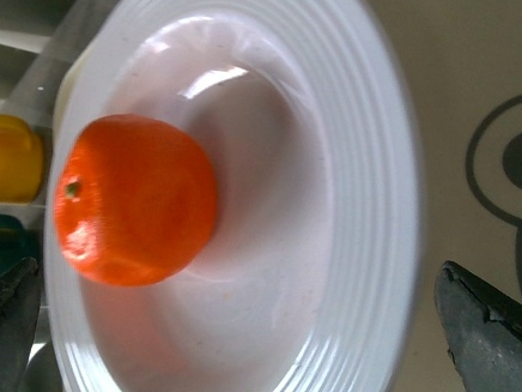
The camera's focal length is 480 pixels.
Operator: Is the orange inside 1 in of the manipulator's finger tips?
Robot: No
